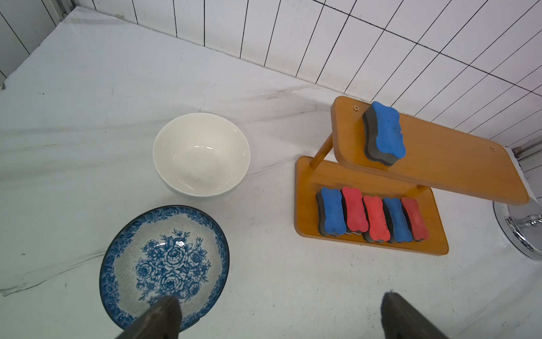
Depth comparison of pixel (184, 132) and pixel (467, 232): the farther is pixel (467, 232).
The depth of pixel (497, 216) is 0.466 m.
The camera's distance to the patterned bowl located at (164, 262) comes out to 0.259 m.
Looking through the camera, pixel (372, 119) is about 0.252 m away.
Pixel (70, 89) is more remote from the camera than pixel (166, 126) by 0.058 m.
